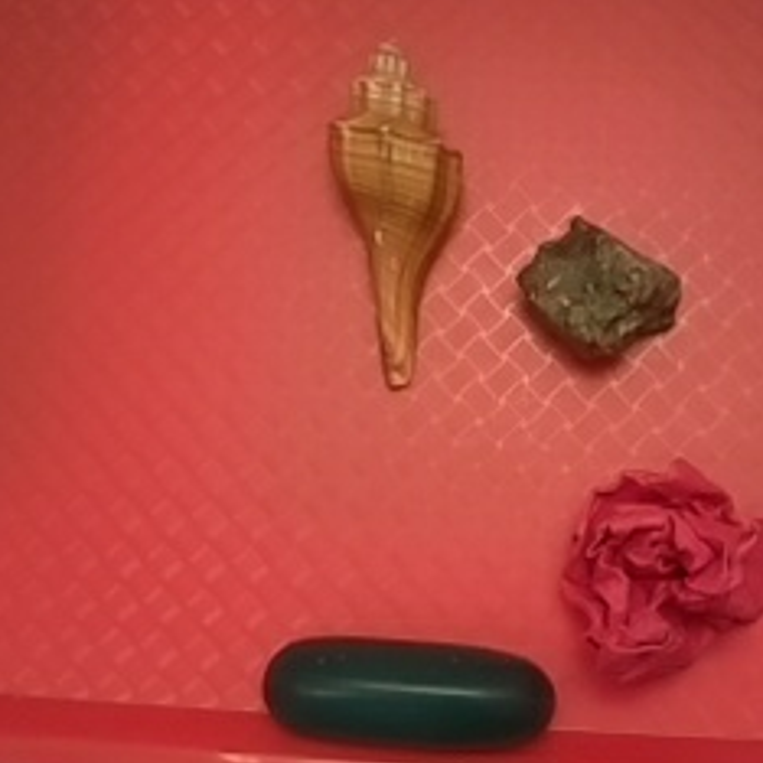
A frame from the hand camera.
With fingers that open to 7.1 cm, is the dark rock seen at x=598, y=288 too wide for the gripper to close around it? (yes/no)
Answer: No
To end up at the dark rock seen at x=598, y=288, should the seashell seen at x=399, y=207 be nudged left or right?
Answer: Right
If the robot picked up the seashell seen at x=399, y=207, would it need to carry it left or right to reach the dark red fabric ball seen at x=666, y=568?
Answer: Right
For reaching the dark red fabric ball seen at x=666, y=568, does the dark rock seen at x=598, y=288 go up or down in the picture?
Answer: Down
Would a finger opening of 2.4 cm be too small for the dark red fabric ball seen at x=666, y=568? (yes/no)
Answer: Yes
